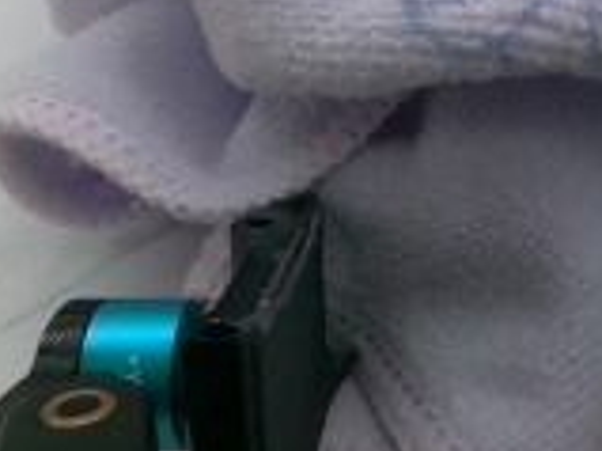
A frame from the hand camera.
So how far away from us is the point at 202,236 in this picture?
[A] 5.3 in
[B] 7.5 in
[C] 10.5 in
[A]
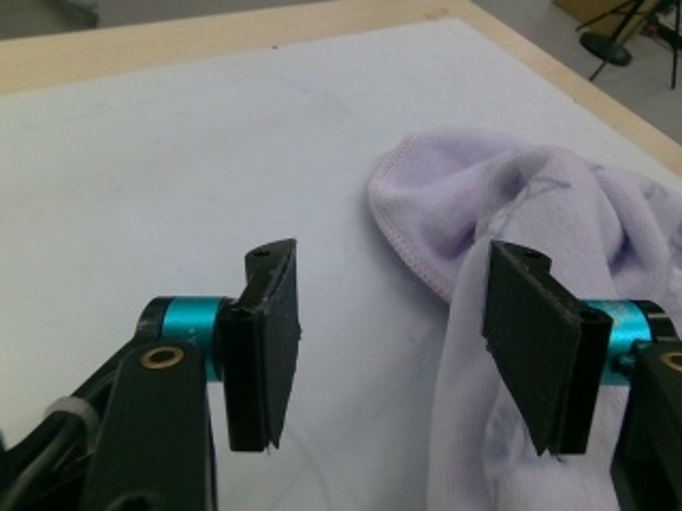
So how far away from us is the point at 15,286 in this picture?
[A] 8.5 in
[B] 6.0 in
[B]
